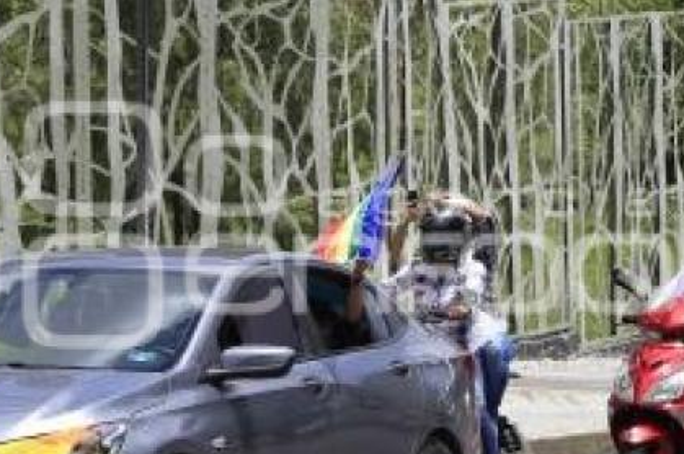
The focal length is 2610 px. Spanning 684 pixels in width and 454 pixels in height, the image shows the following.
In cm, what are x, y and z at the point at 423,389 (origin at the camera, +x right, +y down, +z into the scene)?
(40, 80, 1286)

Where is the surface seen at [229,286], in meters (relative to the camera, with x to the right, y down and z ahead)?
(-0.50, 0.27, 11.65)

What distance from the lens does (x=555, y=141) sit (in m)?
25.5

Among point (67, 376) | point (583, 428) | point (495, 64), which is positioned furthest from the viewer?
point (495, 64)

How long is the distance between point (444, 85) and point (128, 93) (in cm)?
478

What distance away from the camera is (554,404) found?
73.0 feet

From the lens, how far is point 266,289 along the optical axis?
1202cm

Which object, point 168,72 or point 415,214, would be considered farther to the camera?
point 168,72

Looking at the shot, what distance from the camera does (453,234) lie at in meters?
16.0

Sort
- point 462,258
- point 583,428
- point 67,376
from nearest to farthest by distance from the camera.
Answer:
point 67,376 < point 462,258 < point 583,428

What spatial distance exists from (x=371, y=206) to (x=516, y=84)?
31.0 ft

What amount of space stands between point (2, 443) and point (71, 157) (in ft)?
45.5

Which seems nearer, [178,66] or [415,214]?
[415,214]

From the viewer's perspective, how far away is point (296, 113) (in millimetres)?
25018

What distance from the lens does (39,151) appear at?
78.0 feet

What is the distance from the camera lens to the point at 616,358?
2661 cm

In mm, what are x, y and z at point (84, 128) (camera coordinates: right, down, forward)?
(-2327, -891, 23546)

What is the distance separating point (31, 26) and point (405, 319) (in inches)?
419

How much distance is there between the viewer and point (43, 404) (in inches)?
408

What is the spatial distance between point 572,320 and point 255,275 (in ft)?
48.3

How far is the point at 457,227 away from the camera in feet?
52.6

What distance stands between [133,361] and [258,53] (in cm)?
1402

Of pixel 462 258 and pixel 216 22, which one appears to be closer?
pixel 462 258
